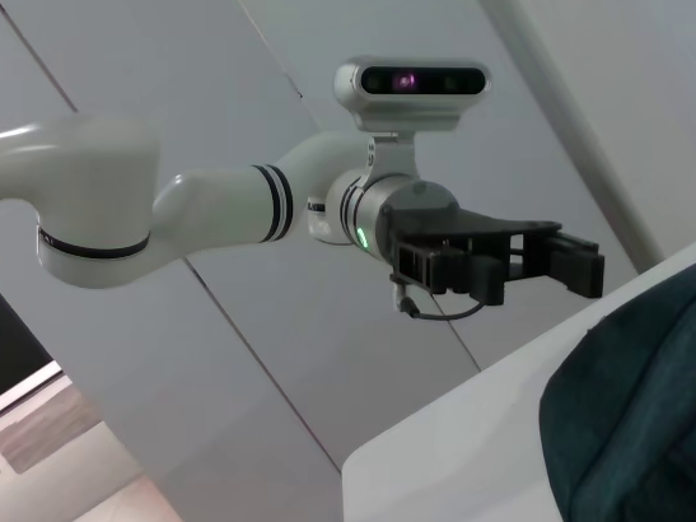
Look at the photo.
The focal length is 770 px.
which one closer to camera, the spot at (675, 169) or the spot at (5, 335)?

The spot at (675, 169).

which one closer to camera, the spot at (543, 36) or the spot at (300, 422)?

The spot at (543, 36).

which one closer to camera, the spot at (509, 492) or the spot at (83, 7)?

The spot at (509, 492).

Judging from the image, how far is the spot at (509, 492) from the spot at (300, 422)?

0.96 meters.

